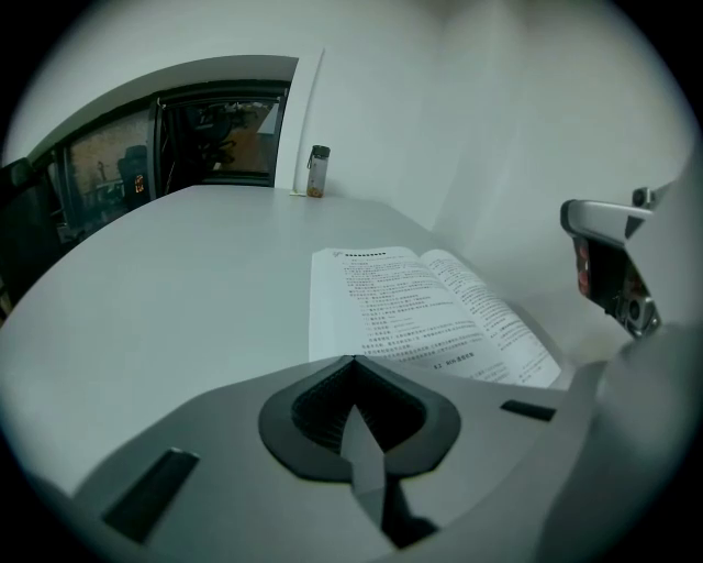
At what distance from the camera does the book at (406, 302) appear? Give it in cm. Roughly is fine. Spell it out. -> Seventeen centimetres.
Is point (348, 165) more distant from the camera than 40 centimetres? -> Yes.
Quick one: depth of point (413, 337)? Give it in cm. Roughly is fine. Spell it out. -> Fourteen centimetres.
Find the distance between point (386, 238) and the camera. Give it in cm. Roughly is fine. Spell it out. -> Thirty-eight centimetres.
